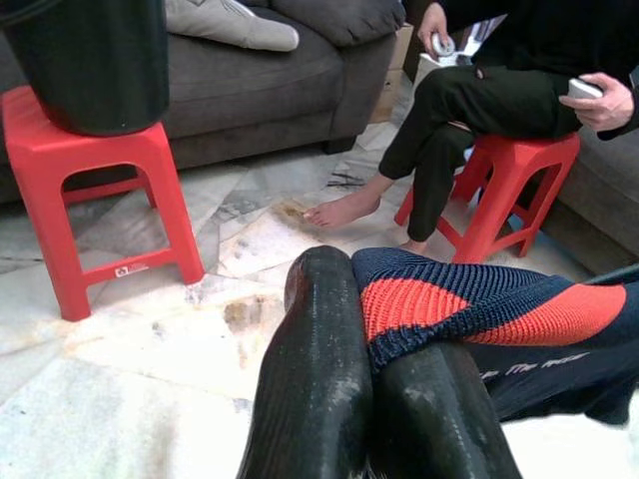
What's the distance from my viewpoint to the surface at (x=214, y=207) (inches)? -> ~49.6 in.
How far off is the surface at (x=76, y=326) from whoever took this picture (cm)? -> ~91.0 cm.
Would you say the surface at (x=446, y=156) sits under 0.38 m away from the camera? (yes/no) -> No.
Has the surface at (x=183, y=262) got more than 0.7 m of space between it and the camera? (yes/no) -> Yes.
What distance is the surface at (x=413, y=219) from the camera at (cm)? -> ~108.2 cm.
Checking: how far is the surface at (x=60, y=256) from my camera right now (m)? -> ~0.820 m.
